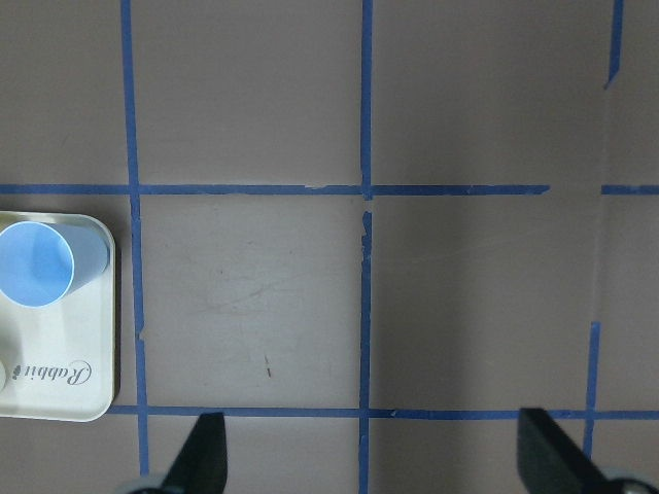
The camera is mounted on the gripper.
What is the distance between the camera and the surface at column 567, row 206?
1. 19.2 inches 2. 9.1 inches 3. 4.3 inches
1. 19.2 inches
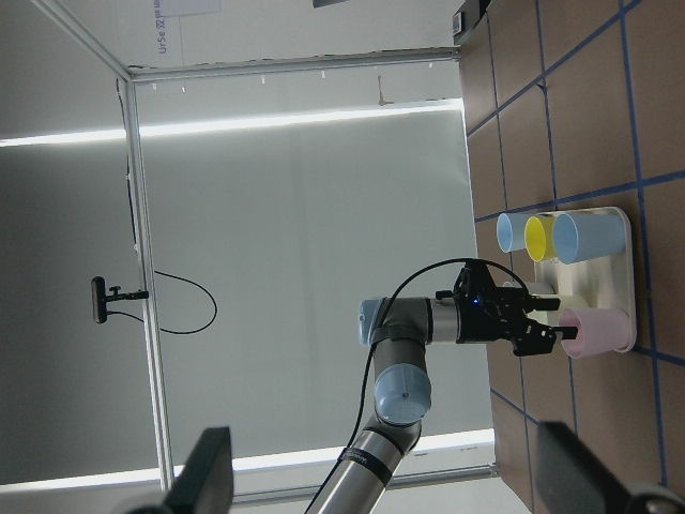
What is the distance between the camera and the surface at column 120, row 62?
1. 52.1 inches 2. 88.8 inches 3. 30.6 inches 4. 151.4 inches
1. 52.1 inches
